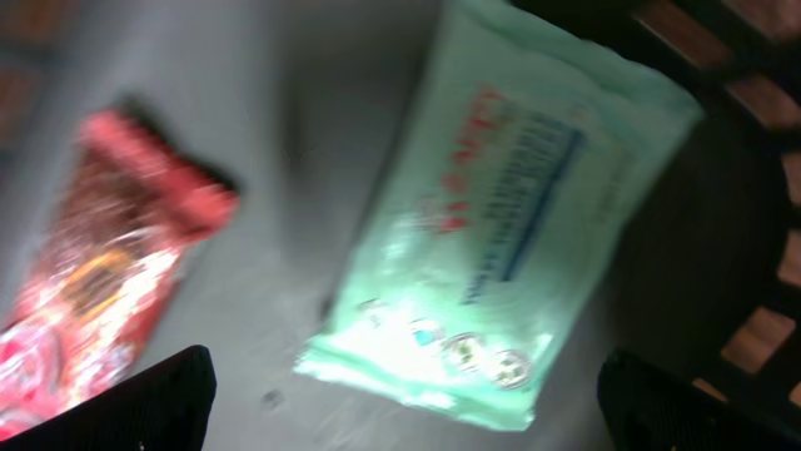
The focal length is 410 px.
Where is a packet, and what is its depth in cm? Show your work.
Location: (548, 125)
Edges: (427, 407), (582, 42)
Apparent size = sqrt((582 - 427)**2 + (407 - 42)**2) = 397 px
Physical size ~ 12.7 cm
Depth = focal length * physical size / apparent size = 410 * 12.7 / 397 = 13.1 cm
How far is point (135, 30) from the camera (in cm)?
13.0
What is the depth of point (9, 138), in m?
0.123
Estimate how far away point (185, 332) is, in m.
0.154
